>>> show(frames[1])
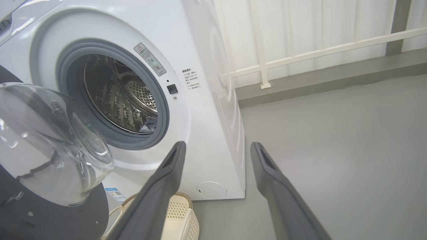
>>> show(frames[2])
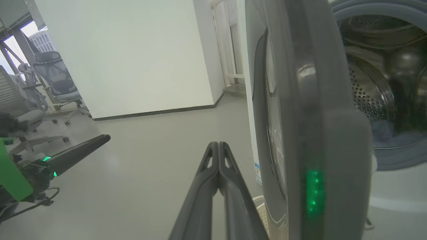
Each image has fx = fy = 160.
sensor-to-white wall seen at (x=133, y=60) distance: 166.0 cm
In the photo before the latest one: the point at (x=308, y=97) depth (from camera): 103.2 cm
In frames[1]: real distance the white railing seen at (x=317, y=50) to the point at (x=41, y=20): 128.7 cm
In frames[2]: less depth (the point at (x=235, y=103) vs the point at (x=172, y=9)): the point at (x=172, y=9)
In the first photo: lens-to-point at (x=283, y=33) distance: 100.9 cm
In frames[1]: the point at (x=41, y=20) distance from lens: 34.6 cm
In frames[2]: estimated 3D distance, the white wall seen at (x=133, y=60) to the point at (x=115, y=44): 21.9 cm
